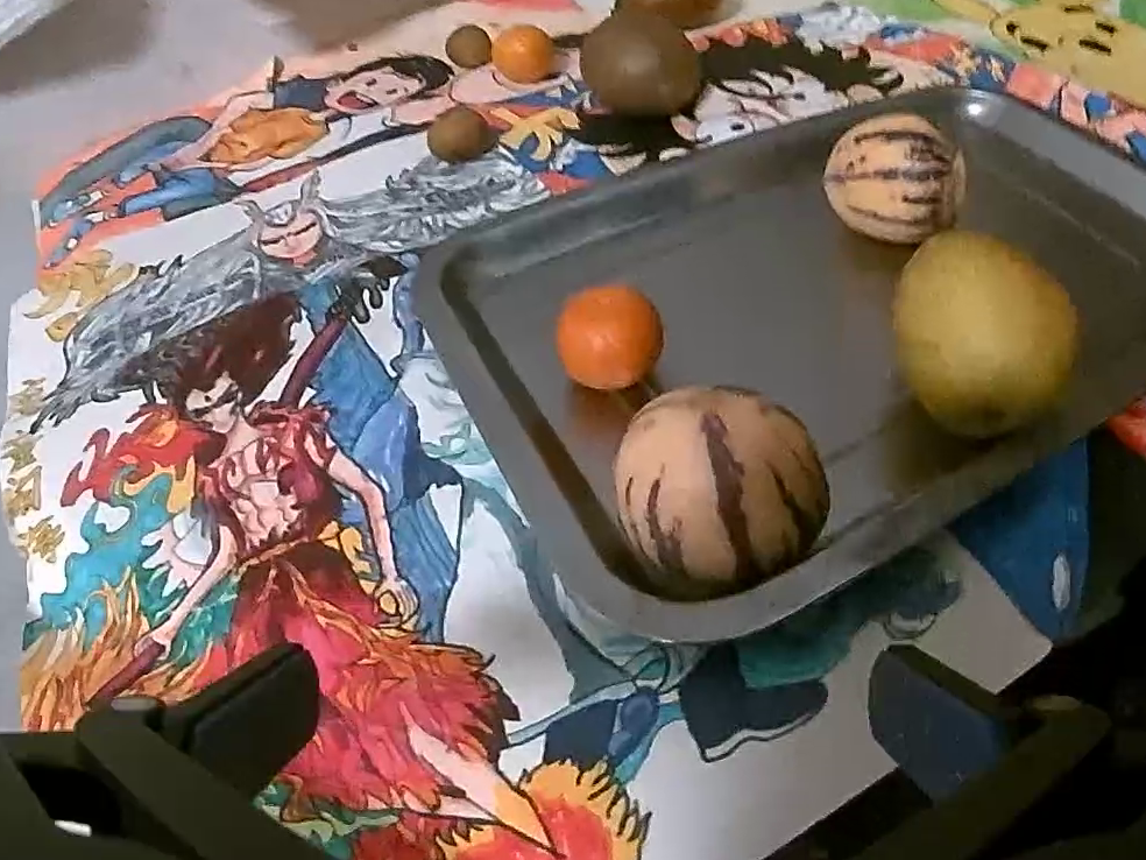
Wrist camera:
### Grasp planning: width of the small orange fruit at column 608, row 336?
Approximately 3.3 cm.

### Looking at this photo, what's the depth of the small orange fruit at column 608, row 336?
Approximately 25.6 cm.

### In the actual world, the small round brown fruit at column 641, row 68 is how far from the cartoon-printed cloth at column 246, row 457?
Approximately 25.3 cm.

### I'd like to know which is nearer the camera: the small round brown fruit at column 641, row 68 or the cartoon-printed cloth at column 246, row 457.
The cartoon-printed cloth.

